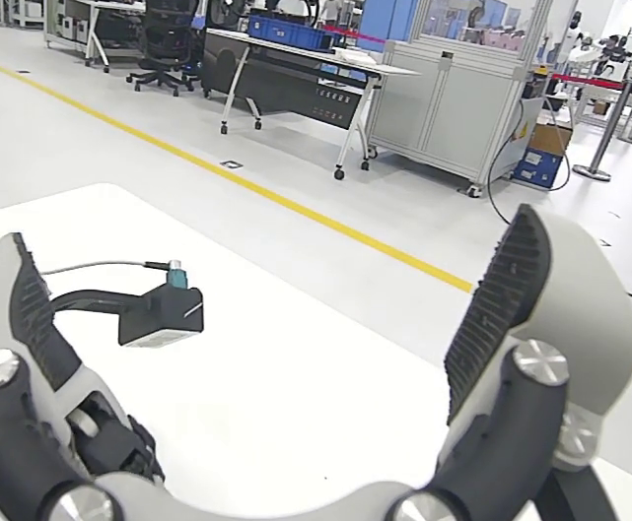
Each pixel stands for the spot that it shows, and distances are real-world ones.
* **the point at (239, 184) ↔ the point at (494, 172) distance:** 1.86m.
* **range to the point at (475, 85):** 3.14m.
* **closer one (the point at (100, 455), the point at (583, 143)):** The point at (100, 455).
* **sensor-to-point at (387, 187) distance:** 3.16m.
* **lens-to-point at (20, 77) distance:** 3.74m.
* **the point at (494, 172) observed depth:** 3.49m.
* **measured depth of the point at (239, 184):** 2.75m.
